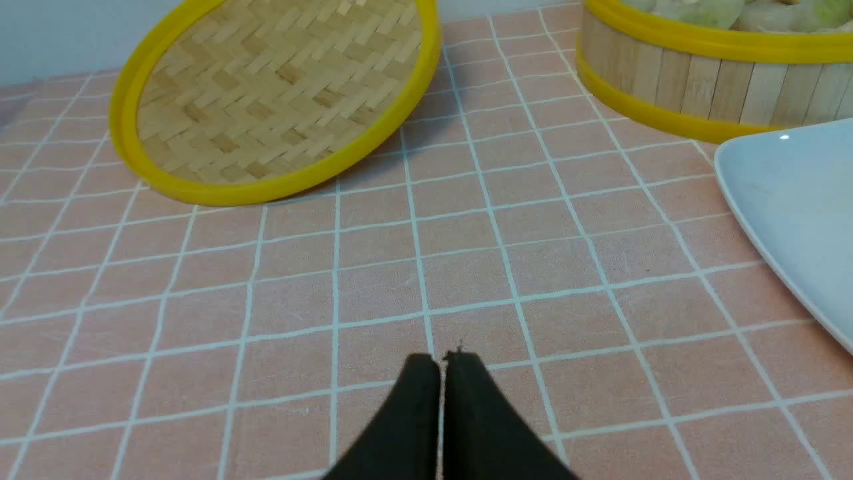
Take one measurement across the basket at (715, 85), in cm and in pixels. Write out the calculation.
Real span ≈ 7.1 cm
Edges: (706, 141), (722, 30)
Apparent span = √((722 − 706)² + (141 − 30)²) = 112 px
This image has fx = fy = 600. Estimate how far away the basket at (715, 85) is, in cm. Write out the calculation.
Depth = focal length × real span / apparent span = 600 × 7.1 / 112 = 38.0 cm
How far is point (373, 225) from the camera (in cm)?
36.7
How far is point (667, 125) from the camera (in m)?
0.406
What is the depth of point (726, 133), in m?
0.387
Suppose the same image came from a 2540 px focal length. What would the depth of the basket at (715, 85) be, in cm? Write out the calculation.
Depth = focal length × real span / apparent span = 2540 × 7.1 / 112 = 161.0 cm
